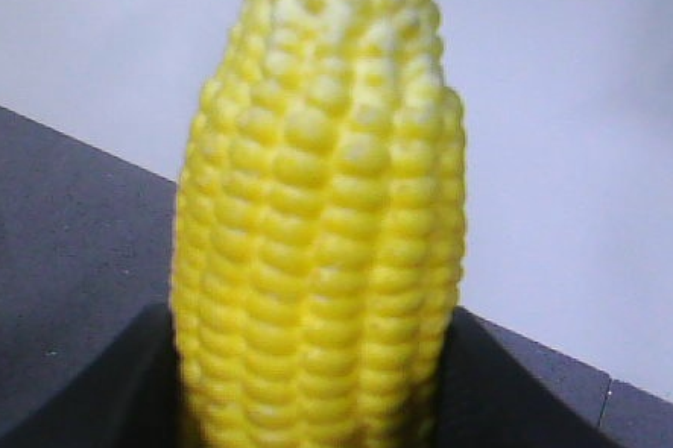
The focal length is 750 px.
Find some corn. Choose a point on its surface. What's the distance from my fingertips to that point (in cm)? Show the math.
Where the fingertips would meet: pixel (313, 354), depth ≈ 12.0 cm
Corn: pixel (319, 248), depth ≈ 9.1 cm
Forward = object depth - fingertip depth = 9.1 - 12.0 = -2.9 cm
Right of the fingertips ≈ 0.1 cm
Down from the fingertips ≈ -2.0 cm
Total distance = √(forward² + right² + down²) = √((-2.9)² + 0.1² + (-2.0)²) = 3.5 cm
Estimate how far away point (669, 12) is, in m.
0.580
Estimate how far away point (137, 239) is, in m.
0.816
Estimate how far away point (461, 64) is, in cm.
67.2
